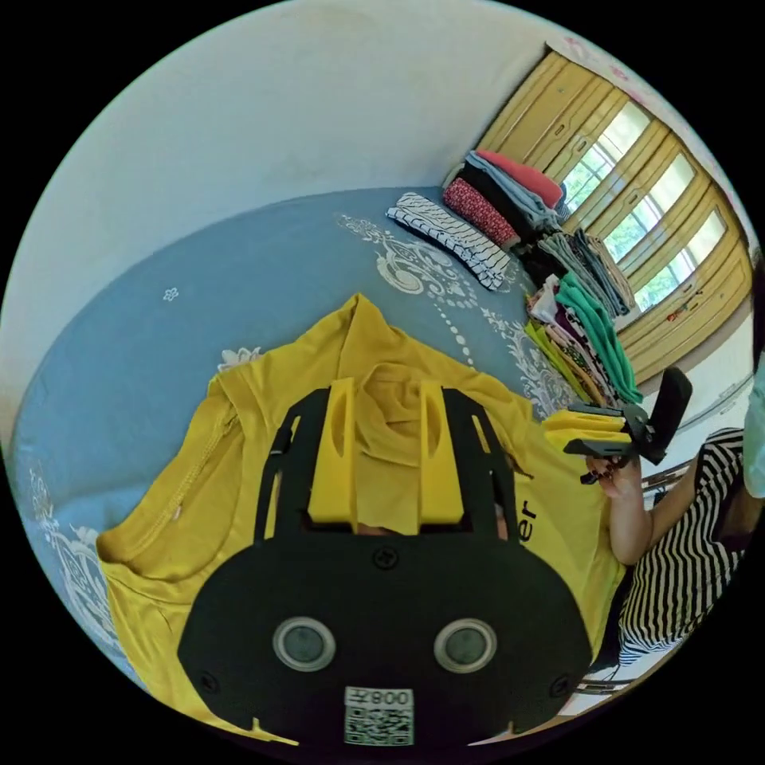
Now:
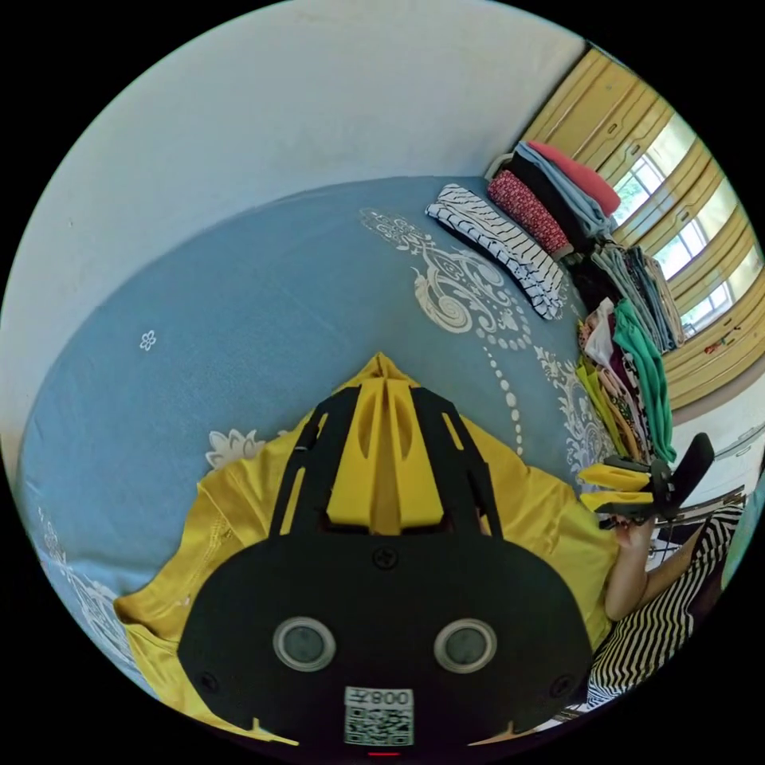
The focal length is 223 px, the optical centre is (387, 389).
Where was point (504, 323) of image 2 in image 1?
[451, 290]
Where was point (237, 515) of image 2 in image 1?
[242, 400]
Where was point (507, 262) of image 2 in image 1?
[453, 248]
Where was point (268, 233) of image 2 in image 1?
[263, 228]
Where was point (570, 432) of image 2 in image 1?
[523, 371]
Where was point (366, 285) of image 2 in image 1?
[339, 262]
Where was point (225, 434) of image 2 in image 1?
[235, 351]
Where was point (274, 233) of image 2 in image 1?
[268, 229]
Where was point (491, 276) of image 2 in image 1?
[440, 259]
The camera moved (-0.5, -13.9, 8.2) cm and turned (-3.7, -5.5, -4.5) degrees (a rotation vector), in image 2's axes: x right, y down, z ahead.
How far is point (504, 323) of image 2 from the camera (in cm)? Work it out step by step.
Match in image 1: (451, 290)
Lens distortion: too large to triangulate
Estimated depth: about 42.2 cm
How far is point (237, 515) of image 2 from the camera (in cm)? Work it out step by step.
Match in image 1: (242, 400)
Lens distortion: too large to triangulate
Estimated depth: about 16.9 cm
